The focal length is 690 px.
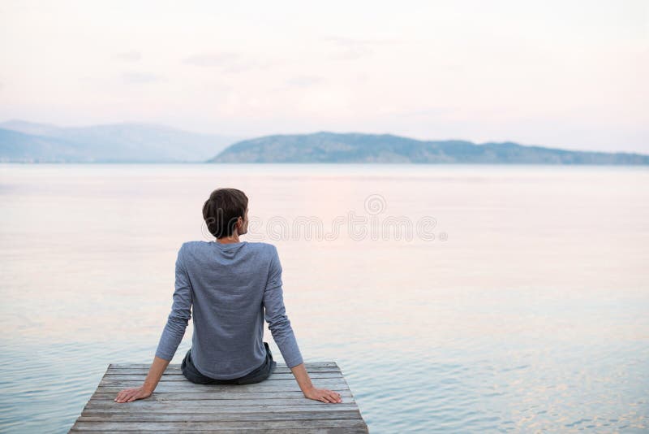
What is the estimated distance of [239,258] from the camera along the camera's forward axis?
4.74m

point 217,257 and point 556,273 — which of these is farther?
point 556,273

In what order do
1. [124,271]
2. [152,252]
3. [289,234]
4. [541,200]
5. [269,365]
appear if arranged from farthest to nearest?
[541,200] > [289,234] > [152,252] > [124,271] > [269,365]

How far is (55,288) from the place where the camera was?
53.4 ft

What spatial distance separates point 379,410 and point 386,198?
176 ft

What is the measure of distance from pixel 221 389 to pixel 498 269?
16.0 metres

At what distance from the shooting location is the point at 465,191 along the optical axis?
76.8 m

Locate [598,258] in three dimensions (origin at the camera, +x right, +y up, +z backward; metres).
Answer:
(9.35, -1.43, -23.50)

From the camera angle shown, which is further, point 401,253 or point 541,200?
point 541,200

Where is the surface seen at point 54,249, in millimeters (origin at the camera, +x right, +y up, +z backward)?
(-9362, -1112, -23875)

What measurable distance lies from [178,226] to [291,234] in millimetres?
6252

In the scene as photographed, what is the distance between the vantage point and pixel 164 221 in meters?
34.9

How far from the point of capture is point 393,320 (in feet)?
44.7

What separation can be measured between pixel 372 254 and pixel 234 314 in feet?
62.1

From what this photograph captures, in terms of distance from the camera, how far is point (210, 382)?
5.27 meters

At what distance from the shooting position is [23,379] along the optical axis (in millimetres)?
9680

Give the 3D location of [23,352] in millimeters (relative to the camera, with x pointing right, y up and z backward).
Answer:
(-4754, -2131, -10852)

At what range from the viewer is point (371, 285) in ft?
57.8

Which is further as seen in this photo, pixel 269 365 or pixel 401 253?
pixel 401 253

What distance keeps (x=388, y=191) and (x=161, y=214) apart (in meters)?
41.7

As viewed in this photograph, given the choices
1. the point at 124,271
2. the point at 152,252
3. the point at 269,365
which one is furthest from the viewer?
the point at 152,252

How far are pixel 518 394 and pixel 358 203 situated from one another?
45.8 meters

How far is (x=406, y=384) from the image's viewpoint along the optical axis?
9758mm
